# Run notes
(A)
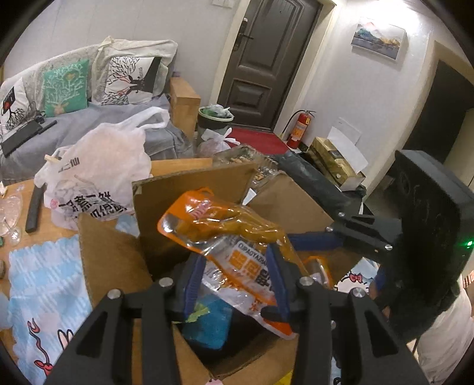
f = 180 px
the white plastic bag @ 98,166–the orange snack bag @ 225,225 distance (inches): 7.5
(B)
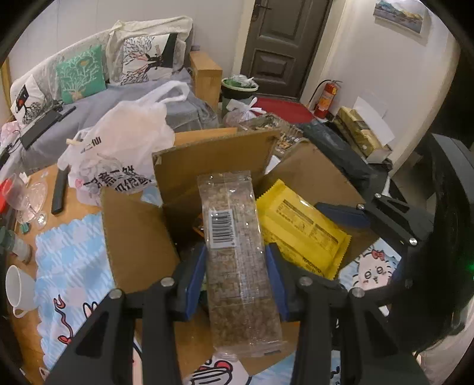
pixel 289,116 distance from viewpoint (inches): 65.1
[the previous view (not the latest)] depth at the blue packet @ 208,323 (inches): 5.5
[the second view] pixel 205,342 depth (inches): 4.0
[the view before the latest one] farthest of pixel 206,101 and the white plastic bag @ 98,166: pixel 206,101
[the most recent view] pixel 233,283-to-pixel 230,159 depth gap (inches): 2.4
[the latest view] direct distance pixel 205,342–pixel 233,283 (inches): 2.1
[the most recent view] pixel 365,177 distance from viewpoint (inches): 12.8
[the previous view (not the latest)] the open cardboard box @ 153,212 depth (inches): 5.9
